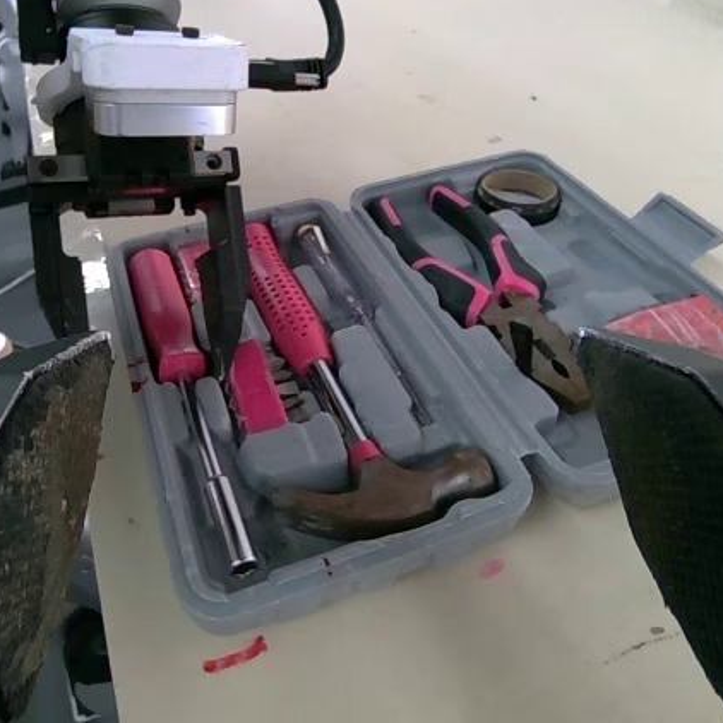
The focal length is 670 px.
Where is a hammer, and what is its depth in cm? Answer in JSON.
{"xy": [391, 499], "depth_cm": 22.2}
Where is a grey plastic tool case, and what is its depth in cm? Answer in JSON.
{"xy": [609, 264], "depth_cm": 30.9}
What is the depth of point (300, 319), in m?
0.285
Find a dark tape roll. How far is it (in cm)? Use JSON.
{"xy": [497, 191], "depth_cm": 35.8}
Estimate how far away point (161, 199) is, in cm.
25.5
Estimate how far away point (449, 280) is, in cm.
29.9
